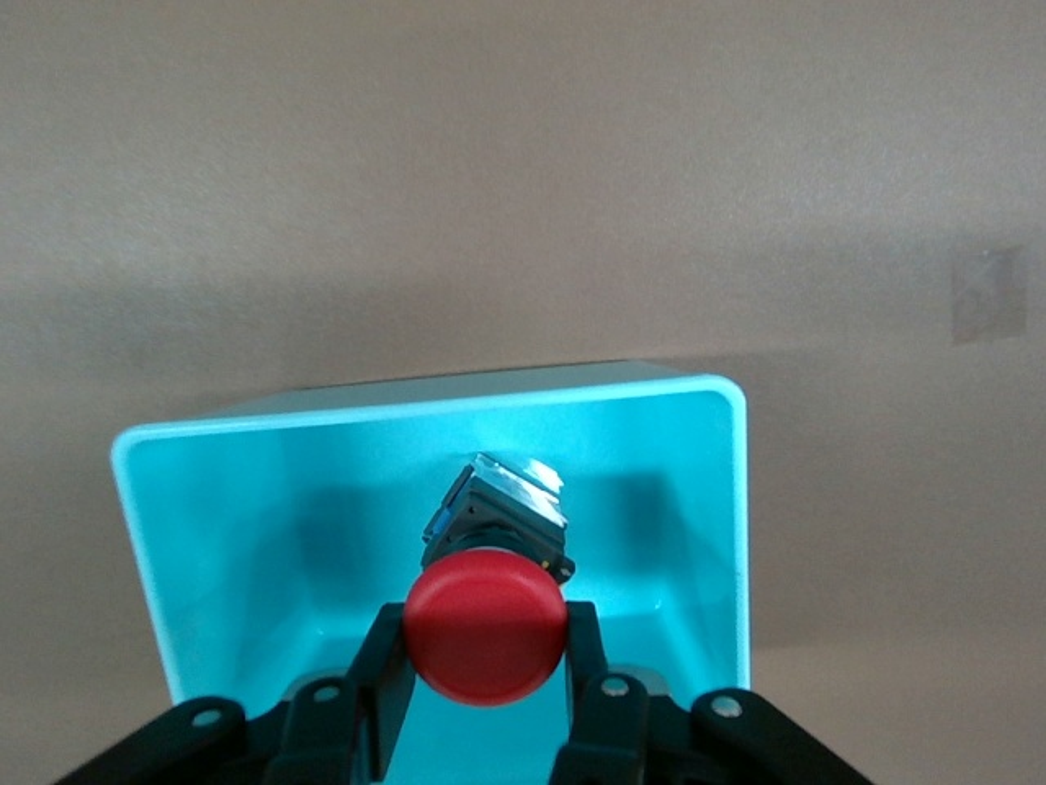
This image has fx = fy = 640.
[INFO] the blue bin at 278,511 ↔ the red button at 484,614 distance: 4.1 inches
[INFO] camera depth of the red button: 5.6 inches
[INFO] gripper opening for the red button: 1.4 inches
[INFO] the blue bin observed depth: 8.4 inches
